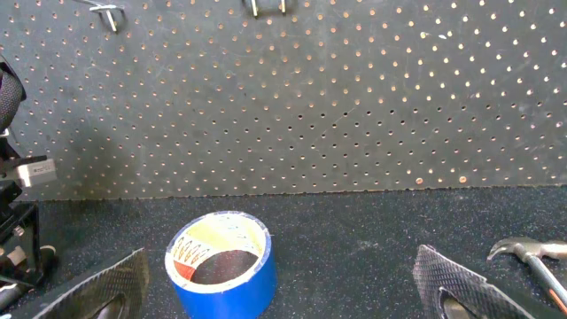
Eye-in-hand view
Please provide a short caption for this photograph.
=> Workbench items before a dark pegboard
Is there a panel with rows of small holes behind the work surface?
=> Yes, there is.
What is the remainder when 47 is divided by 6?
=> The remainder is 5.
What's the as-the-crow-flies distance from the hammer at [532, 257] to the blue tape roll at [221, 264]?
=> approximately 279 millimeters
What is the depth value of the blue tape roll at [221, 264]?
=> approximately 288 millimeters
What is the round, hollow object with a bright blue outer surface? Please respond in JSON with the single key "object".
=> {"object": "roll of tape"}
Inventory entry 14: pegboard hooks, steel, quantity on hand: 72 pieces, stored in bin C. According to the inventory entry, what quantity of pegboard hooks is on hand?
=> The quantity of pegboard hooks on hand is 72 pieces.
